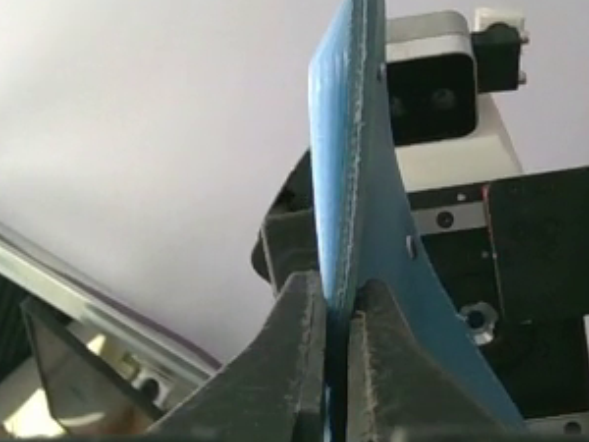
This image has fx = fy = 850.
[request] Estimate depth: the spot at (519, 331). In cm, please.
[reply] 28.7
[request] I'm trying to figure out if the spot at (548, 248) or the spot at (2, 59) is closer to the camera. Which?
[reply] spot at (548, 248)
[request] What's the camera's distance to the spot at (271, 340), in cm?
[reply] 11.1
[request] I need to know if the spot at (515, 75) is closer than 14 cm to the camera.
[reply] No.
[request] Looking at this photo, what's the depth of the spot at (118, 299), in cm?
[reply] 87.2
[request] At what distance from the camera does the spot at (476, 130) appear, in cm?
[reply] 29.9
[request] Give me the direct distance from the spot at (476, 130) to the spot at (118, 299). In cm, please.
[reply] 63.1
